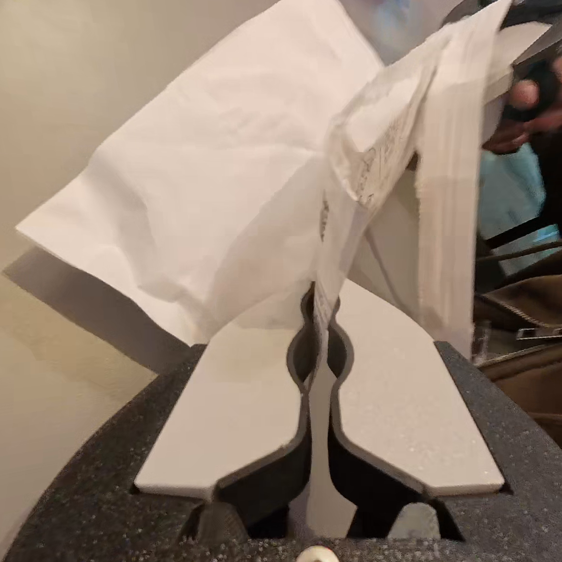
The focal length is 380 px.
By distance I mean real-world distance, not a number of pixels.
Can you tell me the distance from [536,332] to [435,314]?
6.0 centimetres

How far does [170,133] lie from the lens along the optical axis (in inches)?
6.49

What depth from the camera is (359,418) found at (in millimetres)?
72

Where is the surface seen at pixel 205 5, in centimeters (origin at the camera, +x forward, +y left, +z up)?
(21.5, 3.6, 14.1)

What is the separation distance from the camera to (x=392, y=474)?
0.06 metres

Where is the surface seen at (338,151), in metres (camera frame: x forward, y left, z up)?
(0.112, -0.018, 0.037)

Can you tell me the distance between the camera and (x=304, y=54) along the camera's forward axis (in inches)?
9.42

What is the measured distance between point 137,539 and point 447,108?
8.66 inches

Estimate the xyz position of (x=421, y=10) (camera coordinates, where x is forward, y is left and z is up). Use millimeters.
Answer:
(409, -151, 280)

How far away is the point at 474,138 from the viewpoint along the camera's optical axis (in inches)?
7.34

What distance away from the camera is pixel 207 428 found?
73 millimetres

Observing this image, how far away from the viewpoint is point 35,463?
0.354 feet

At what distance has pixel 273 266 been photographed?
151mm

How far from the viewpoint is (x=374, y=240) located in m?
0.23
